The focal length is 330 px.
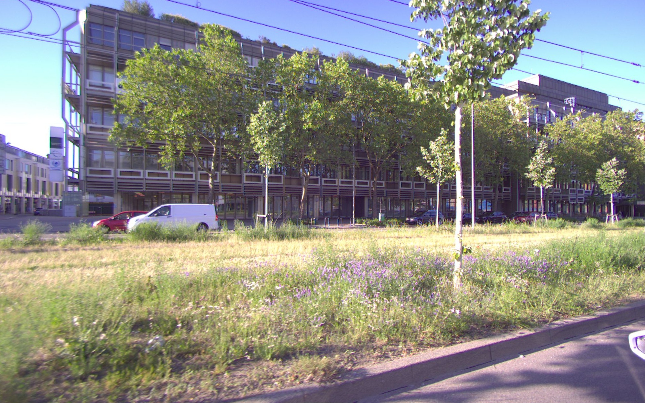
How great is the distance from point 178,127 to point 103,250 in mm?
19840

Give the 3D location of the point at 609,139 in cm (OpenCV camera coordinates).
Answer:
(4498, -986, 5235)

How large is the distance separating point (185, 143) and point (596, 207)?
79857 millimetres

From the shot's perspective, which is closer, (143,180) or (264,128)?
(264,128)

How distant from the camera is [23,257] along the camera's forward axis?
7896 millimetres

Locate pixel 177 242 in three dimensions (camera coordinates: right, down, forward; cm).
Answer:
(-498, 124, 1114)

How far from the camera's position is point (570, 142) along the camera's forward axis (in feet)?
157

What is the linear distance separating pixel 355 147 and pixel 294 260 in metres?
38.8

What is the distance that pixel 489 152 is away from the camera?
47539mm

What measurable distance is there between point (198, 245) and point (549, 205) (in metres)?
69.3

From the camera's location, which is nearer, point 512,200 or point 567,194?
point 512,200

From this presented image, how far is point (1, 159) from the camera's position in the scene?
24224mm

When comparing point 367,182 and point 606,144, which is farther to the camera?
point 606,144

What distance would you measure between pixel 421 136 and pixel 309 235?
1126 inches

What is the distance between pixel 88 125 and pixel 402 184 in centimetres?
3911

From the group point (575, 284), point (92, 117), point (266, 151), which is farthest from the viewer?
point (92, 117)

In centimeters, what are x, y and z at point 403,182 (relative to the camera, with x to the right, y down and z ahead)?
(1185, -309, 4997)

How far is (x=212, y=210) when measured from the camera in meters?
21.0

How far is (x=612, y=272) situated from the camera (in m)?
6.73

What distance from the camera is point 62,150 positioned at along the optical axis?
32.3 m

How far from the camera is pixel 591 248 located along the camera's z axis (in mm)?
7088

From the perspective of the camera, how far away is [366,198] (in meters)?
47.0

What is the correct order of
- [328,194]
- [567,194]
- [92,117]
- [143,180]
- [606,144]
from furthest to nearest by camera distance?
[567,194] > [606,144] > [328,194] > [92,117] > [143,180]
